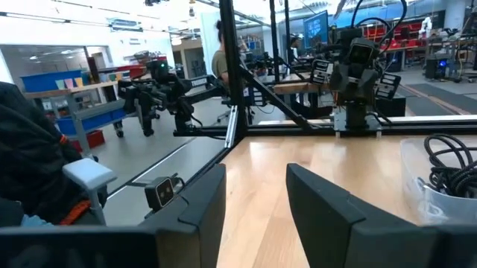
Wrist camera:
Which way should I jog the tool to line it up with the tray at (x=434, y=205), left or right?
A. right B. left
A
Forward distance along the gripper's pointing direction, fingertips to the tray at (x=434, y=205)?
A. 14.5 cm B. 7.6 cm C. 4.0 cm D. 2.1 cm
A
